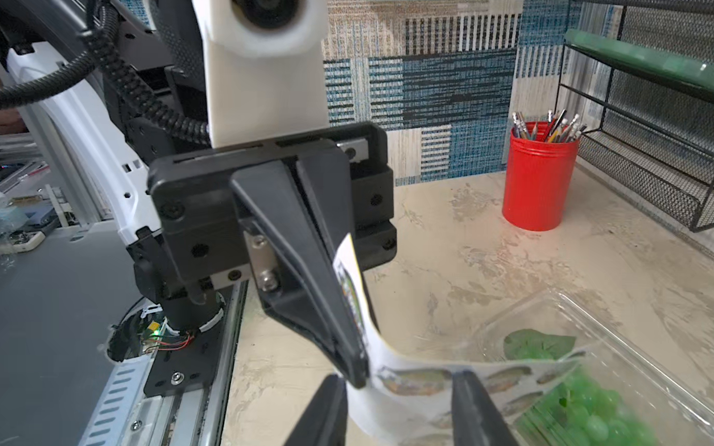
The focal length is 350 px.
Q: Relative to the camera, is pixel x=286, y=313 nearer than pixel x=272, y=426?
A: yep
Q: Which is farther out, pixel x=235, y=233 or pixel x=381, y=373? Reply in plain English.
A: Probably pixel x=235, y=233.
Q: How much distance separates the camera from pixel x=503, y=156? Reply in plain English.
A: Roughly 81.1 centimeters from the viewpoint.
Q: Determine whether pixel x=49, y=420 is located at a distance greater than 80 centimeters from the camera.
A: nope
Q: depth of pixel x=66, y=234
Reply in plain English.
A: About 71.7 centimeters.
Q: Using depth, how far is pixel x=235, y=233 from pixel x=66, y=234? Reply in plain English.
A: About 72.6 centimeters apart.
